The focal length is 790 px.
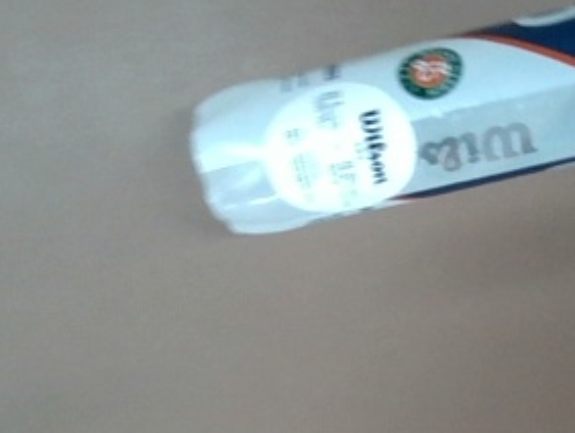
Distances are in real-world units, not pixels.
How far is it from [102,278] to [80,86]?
107 millimetres

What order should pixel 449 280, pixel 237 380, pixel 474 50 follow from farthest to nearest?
pixel 237 380 > pixel 449 280 > pixel 474 50

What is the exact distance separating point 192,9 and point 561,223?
23.0cm

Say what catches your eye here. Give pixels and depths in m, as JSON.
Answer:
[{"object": "silver-and-blue cylindrical ball can", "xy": [419, 125], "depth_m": 0.367}]

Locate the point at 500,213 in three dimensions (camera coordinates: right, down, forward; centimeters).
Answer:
(12.0, -0.2, 43.9)

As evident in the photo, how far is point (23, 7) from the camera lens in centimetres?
46.2

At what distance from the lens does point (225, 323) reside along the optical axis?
478mm

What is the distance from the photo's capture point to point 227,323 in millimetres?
477

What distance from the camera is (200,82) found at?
45.3 centimetres

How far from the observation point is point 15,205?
0.484m

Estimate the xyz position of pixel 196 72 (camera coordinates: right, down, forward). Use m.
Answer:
(-0.046, -0.075, 0.453)

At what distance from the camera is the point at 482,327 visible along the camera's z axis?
1.484 ft

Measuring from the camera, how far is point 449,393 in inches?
18.21

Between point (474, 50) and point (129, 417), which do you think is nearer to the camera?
point (474, 50)

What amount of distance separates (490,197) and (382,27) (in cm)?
10.7

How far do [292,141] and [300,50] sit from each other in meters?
0.083

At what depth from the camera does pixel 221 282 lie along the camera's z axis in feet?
1.553

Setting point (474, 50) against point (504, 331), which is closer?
point (474, 50)
